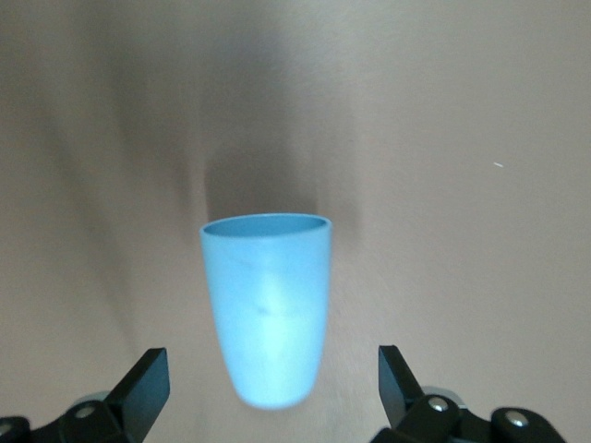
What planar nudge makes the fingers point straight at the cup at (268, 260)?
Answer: Left: 0.003 m / up: 0.041 m
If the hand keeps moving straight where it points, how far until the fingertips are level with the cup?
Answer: ~0.011 m
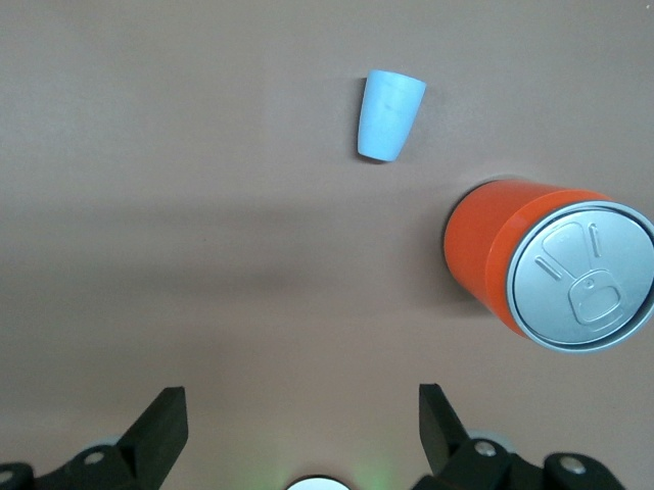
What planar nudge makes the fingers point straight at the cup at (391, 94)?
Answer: Right: 0.092 m / up: 0.211 m
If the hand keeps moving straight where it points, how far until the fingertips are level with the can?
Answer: ~0.237 m
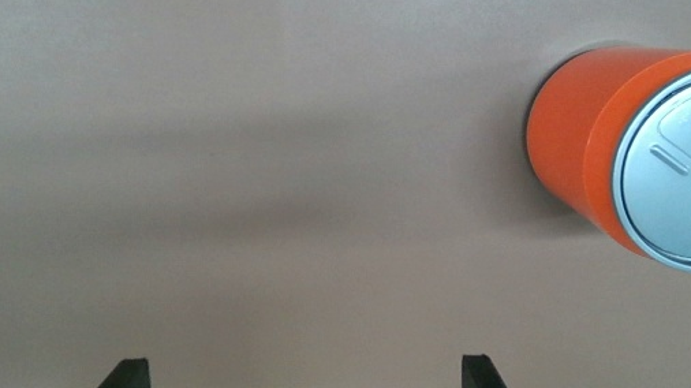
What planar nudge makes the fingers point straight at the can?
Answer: Right: 0.248 m / up: 0.055 m
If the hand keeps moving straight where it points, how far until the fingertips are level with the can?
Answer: ~0.237 m
